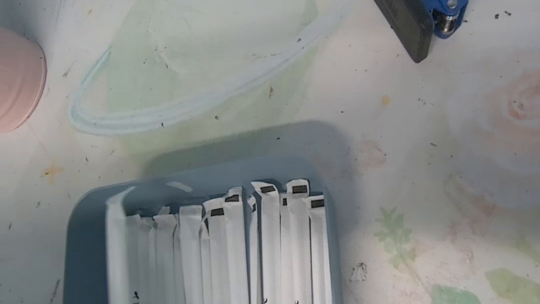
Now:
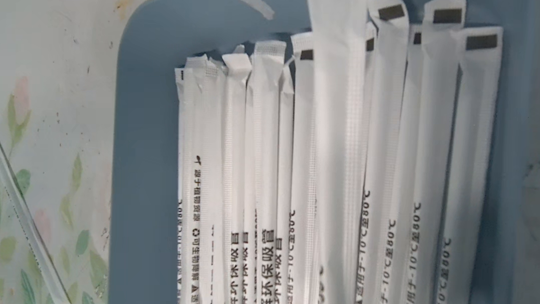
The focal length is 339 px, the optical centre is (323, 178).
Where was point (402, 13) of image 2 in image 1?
[274, 189]
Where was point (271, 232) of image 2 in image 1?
out of view
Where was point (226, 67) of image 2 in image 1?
[155, 223]
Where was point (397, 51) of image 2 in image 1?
[274, 211]
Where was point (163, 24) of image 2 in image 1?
[107, 200]
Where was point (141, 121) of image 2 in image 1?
[86, 273]
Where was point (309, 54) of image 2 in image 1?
[217, 212]
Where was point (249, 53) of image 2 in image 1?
[174, 213]
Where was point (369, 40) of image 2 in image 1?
[257, 204]
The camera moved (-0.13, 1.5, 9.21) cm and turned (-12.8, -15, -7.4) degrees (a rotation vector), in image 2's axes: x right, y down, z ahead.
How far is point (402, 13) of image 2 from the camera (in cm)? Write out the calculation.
Match in image 1: (274, 189)
Lens distortion: small, but non-square pixels can throw off triangulation
Depth by eye ≈ 13.0 cm
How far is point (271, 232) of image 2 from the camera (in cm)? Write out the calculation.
Match in image 1: out of view, so can't triangulate
Depth by eye ≈ 15.9 cm
